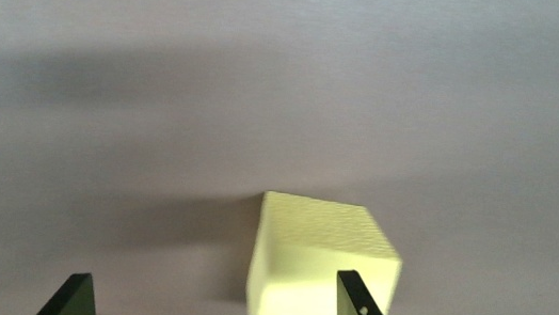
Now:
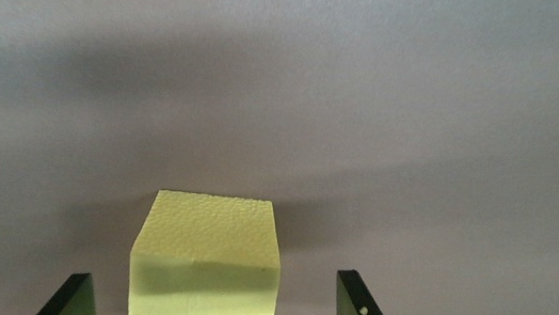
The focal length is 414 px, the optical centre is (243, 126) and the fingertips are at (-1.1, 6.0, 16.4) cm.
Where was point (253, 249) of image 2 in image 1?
[371, 244]
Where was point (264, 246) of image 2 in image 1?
[378, 242]
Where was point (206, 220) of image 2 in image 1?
[320, 218]
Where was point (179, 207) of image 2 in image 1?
[292, 206]
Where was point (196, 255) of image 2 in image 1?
[326, 247]
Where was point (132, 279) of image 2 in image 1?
[261, 268]
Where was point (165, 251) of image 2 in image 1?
[298, 243]
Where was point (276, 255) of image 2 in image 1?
[393, 251]
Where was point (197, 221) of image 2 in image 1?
[313, 219]
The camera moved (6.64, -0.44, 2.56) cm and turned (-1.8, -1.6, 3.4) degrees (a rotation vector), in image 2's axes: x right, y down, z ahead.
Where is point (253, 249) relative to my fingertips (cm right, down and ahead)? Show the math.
Same point in image 1: (371, 244)
Lens distortion: small
Corrected for the turn = (371, 244) rotated by (1.8, 1.6, -3.4) degrees = (389, 223)
Disparity in x = 389 - 253 = 136 px
Pixels from centre = 389 - 243 = 146 px
Depth = (focal length * move right - pixels from centre * move ahead) / disparity = (414 * 6.64 - 146 * 2.56) / 136 = (2748.96 - 373.76) / 136 = 2375.2 / 136 = 17.5 cm
Right of the camera = (x - centre x) * depth / focal length = (253 - 243) * 17.5 / 414 = 0.4 cm
Down from the camera = (y - centre y) * depth / focal length = (249 - 126) * 17.5 / 414 = 5.2 cm
From the fingertips = (right, down, depth) - fingertips = (0.4, 5.2, 17.5) - (-1.1, 6.0, 16.4) = (1.5, -0.8, 1.1) cm
Between the fingers? maybe
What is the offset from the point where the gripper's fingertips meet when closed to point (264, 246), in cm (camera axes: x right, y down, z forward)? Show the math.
Same point in image 1: (378, 242)
Lens distortion: small
Corrected for the turn = (378, 242) rotated by (1.8, 1.6, -3.4) degrees = (396, 221)
Disparity in x = 396 - 264 = 132 px
Pixels from centre = 396 - 243 = 153 px
Depth = (focal length * move right - pixels from centre * move ahead) / disparity = (414 * 6.64 - 153 * 2.56) / 132 = (2748.96 - 391.68) / 132 = 2357.28 / 132 = 17.9 cm
Right of the camera = (x - centre x) * depth / focal length = (264 - 243) * 17.9 / 414 = 0.9 cm
Down from the camera = (y - centre y) * depth / focal length = (246 - 126) * 17.9 / 414 = 5.2 cm
From the fingertips = (right, down, depth) - fingertips = (0.9, 5.2, 17.9) - (-1.1, 6.0, 16.4) = (2.0, -0.8, 1.5) cm
Between the fingers? no
